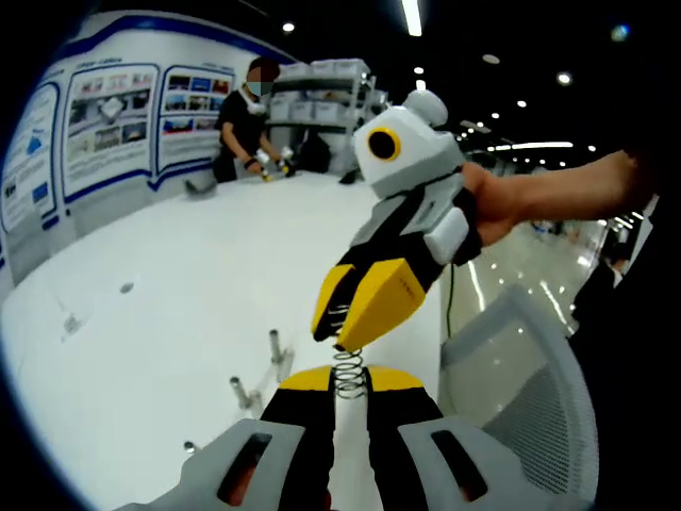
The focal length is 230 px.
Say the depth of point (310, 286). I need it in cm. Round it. 43 centimetres, roughly.
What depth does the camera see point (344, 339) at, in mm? That's 96 millimetres.
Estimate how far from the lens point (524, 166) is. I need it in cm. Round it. Approximately 440 centimetres.
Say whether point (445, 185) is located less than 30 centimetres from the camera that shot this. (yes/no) yes
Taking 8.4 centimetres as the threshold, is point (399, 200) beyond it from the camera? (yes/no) yes
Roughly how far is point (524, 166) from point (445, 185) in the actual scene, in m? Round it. Somewhere around 7.03 metres.
